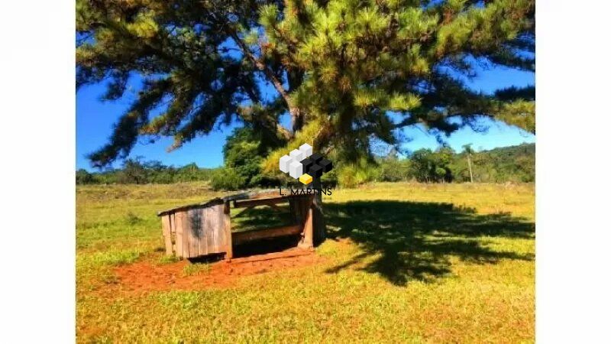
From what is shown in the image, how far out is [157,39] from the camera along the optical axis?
5.13 meters

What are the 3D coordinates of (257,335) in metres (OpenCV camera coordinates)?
(-0.38, 1.27, 3.38)

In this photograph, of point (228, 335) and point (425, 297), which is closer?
point (228, 335)

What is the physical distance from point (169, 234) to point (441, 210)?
26.3 feet

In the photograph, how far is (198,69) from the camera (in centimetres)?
617

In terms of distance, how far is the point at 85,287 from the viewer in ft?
14.8

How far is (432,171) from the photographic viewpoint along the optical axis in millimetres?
10477

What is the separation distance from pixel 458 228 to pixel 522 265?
3290 mm

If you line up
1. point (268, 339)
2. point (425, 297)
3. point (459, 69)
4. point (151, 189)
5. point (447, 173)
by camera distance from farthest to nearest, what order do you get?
point (447, 173), point (151, 189), point (459, 69), point (425, 297), point (268, 339)

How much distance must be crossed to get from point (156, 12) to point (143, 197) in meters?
3.27

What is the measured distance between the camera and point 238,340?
10.8 ft

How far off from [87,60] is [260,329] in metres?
3.88

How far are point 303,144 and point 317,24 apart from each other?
38.1 inches

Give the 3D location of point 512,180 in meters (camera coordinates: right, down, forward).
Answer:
(4.36, 0.17, 9.16)

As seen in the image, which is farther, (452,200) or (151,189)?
(452,200)

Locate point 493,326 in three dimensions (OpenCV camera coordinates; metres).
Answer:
(1.53, 1.26, 3.54)

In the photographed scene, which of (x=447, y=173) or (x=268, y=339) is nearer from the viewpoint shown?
(x=268, y=339)

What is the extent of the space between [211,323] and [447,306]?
2.09 meters

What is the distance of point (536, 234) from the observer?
3.73 meters

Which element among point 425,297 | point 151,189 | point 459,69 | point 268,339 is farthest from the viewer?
point 151,189

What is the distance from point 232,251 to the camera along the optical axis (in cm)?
587

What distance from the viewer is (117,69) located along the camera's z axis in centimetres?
581

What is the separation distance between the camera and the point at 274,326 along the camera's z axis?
3.54m
